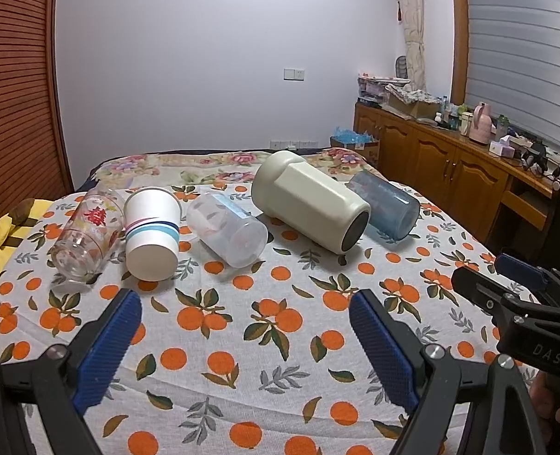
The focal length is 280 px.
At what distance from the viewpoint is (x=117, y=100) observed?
5.634ft

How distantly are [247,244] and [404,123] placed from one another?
1.85m

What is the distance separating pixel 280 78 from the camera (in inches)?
78.50

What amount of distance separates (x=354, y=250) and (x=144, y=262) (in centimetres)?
23.9

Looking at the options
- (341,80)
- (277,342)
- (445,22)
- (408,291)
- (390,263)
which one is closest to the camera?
(277,342)

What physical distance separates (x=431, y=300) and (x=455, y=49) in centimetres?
213.0

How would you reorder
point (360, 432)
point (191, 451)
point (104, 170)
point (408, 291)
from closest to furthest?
1. point (191, 451)
2. point (360, 432)
3. point (408, 291)
4. point (104, 170)

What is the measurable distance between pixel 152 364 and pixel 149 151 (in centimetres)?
216.3

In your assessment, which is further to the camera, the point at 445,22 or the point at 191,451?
the point at 445,22

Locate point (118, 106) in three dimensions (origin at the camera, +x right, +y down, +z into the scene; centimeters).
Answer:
(-120.0, -91.4, 174.3)

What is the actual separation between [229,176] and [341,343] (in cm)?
104.8

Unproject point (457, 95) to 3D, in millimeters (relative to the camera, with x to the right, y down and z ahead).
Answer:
(1339, -929, 1614)

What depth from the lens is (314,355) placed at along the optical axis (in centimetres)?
21.1

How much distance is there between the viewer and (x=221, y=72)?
1854 mm

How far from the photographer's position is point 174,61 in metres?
1.70

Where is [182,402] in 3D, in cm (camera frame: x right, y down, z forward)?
(-6.3, 12.2, 16.1)

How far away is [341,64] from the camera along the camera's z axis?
204.1 cm

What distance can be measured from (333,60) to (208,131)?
46.77 inches

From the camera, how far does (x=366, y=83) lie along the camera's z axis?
6.761ft

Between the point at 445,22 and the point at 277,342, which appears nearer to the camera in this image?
the point at 277,342

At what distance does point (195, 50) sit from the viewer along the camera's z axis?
1701mm

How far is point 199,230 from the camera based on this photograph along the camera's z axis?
11.69 inches
